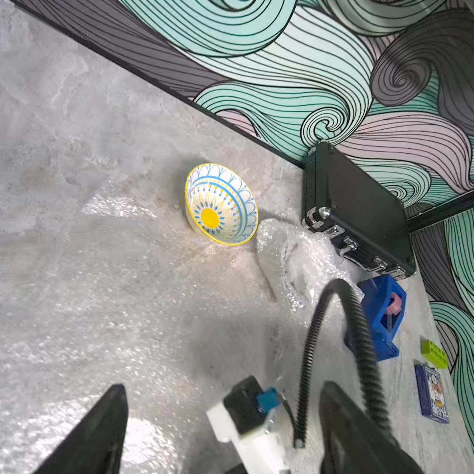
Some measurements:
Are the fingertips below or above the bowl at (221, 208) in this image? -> The fingertips appear below the bowl at (221, 208) in the image.
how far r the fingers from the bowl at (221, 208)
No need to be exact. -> The gap is 35 cm.
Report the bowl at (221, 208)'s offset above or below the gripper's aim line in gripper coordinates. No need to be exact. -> The gripper should go 7 cm down.
